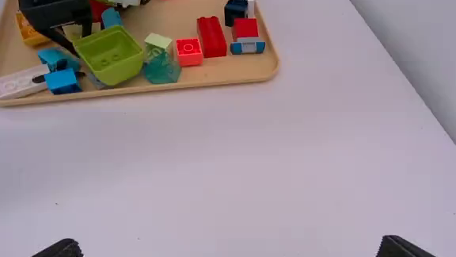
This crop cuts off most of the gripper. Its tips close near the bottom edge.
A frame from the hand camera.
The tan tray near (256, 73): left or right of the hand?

right

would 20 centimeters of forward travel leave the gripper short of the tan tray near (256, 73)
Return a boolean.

True

